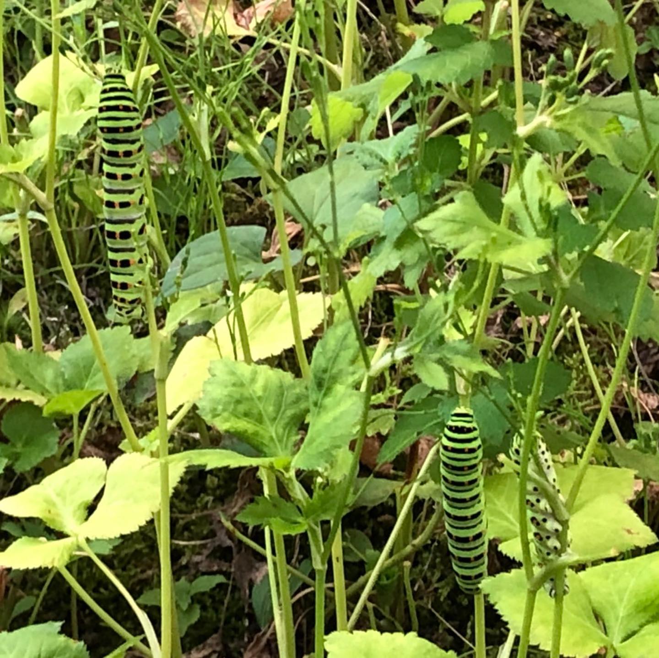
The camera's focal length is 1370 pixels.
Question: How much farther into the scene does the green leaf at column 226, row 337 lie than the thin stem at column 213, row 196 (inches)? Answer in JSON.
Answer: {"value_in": 3.6}

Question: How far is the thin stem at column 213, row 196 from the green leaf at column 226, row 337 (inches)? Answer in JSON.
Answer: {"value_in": 3.7}

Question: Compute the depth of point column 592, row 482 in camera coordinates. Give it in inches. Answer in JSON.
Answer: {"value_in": 11.4}

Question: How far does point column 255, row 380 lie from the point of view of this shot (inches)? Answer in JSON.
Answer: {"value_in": 9.3}

